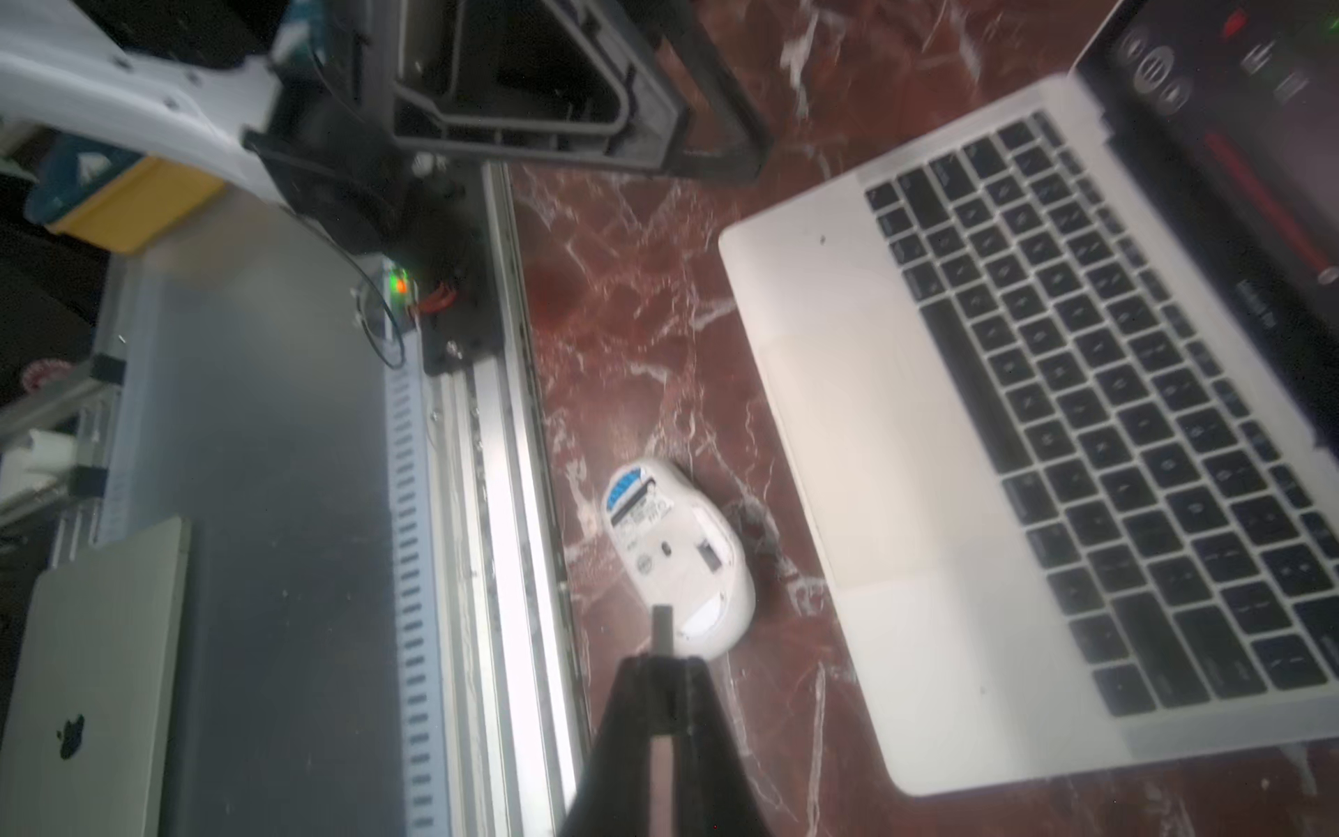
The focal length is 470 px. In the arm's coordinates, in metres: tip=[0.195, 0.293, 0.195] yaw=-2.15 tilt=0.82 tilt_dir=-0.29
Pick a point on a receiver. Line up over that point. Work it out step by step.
Receiver: at (662, 624)
Where the gripper would land: (749, 620)
Gap right in the picture ≈ -0.001 m
Gap up in the picture ≈ 0.009 m
Picture right, in the arm's axes = (cos(yaw), sin(yaw)) = (cos(-2.15), sin(-2.15)) = (-0.547, -0.837)
Picture up, in the arm's axes = (-sin(yaw), cos(yaw)) = (0.837, -0.547)
Move = gap right * picture right + gap up * picture up = -0.001 * (-0.547, -0.837) + 0.009 * (0.837, -0.547) = (0.008, -0.004) m
Target = tip + move = (0.195, 0.293) + (0.008, -0.004) = (0.203, 0.289) m
Length of the move = sqrt(0.008^2 + (-0.004)^2) = 0.009 m
Already lined up (within 0.02 m)? 0.009 < 0.02, so yes
